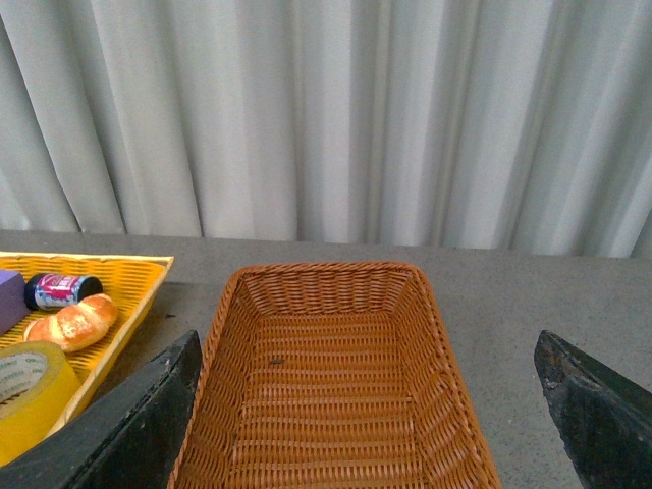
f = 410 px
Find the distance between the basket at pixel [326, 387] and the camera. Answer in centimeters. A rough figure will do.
42 cm
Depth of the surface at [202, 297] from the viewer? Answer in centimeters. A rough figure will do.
57 cm
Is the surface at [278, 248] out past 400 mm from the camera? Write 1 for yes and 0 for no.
1
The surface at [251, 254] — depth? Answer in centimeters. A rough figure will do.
68 cm
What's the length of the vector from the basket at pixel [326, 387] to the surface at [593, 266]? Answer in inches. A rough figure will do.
20 in
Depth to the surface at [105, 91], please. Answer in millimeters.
611 mm
